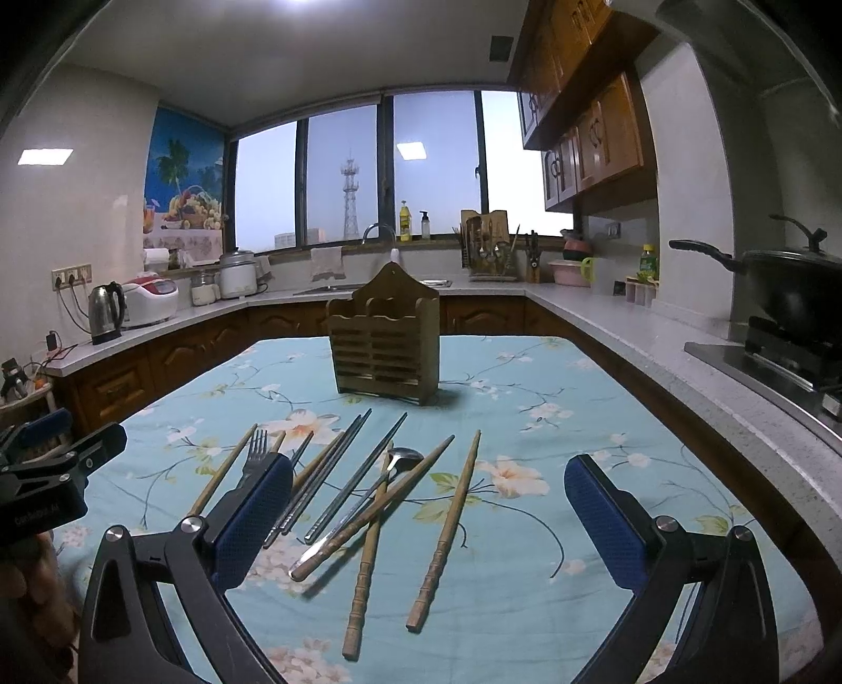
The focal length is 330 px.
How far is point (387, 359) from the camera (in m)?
0.430
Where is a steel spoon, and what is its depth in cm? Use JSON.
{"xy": [403, 456], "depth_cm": 29.9}
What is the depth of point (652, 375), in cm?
39.2
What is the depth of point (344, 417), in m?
0.397
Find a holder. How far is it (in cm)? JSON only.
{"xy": [384, 342], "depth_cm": 42.3}
